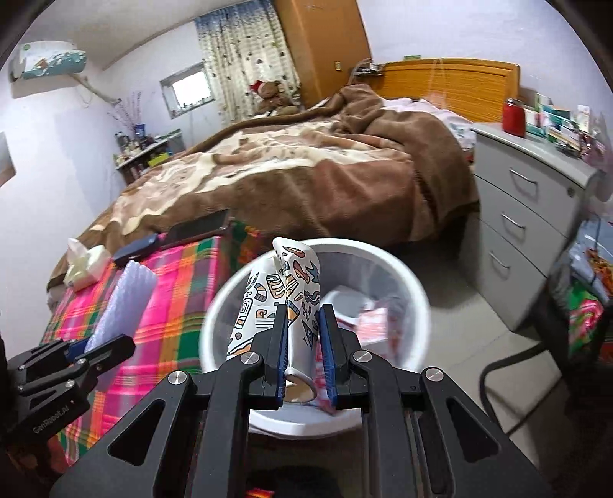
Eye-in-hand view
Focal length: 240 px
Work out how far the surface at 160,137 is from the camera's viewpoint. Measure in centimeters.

211.4 centimeters

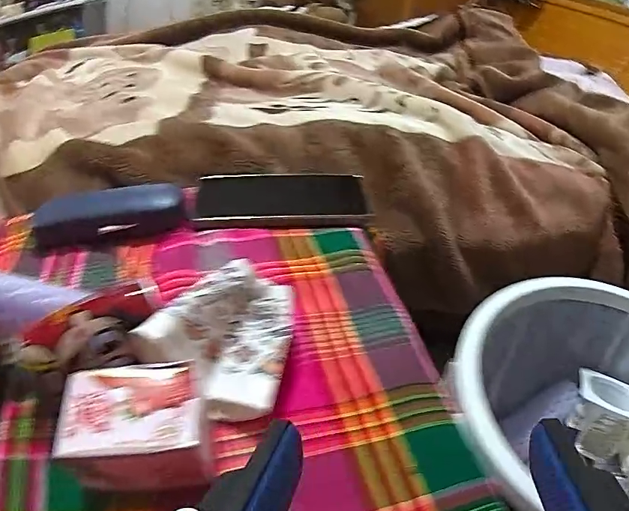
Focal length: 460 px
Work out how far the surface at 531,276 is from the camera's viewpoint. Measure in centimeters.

66.4 centimeters

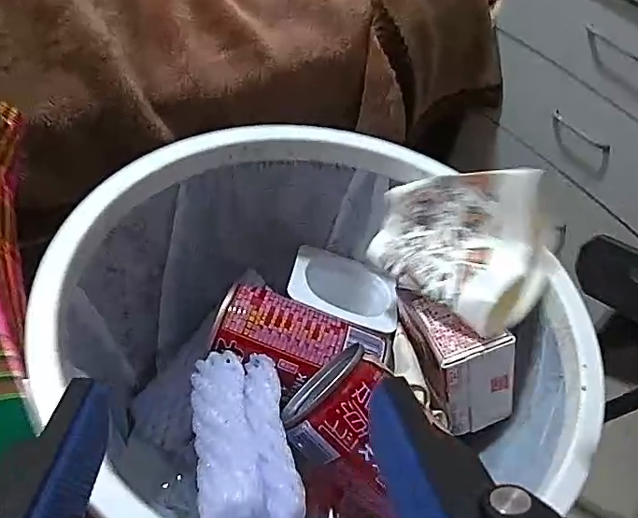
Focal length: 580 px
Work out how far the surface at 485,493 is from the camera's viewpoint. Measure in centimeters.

8.2 centimeters

